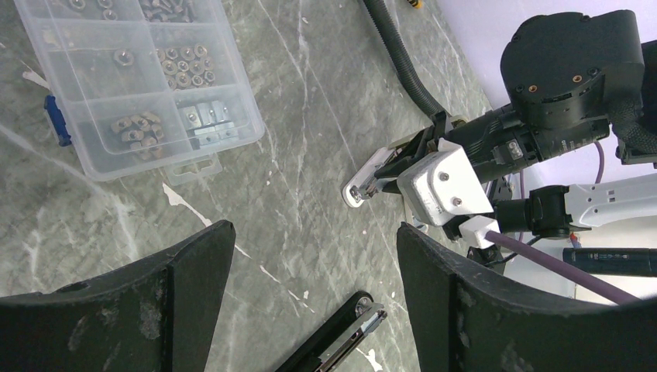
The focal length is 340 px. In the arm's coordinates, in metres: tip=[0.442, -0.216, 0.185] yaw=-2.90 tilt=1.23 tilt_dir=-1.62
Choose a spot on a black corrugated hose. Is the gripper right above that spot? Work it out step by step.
Black corrugated hose: pixel (425, 101)
Going straight down, the gripper lands at: (190, 245)
Offset right in the image ≈ 0.327 m
Offset up in the image ≈ 0.241 m
Image right, in the arm's axes = (cos(yaw), sin(yaw)) = (cos(-2.90), sin(-2.90)) = (-0.971, -0.239)
Image up, in the arm's axes = (-sin(yaw), cos(yaw)) = (0.239, -0.971)
Move = offset right × image right + offset up × image up = 0.327 × (-0.971, -0.239) + 0.241 × (0.239, -0.971) = (-0.260, -0.312) m
Goal = tip + move = (0.442, -0.216) + (-0.260, -0.312) = (0.182, -0.528) m
Distance to move = √((-0.260)² + (-0.312)²) = 0.406 m
Lined up (within 0.02 m)? 0.406 ≥ 0.02, so no
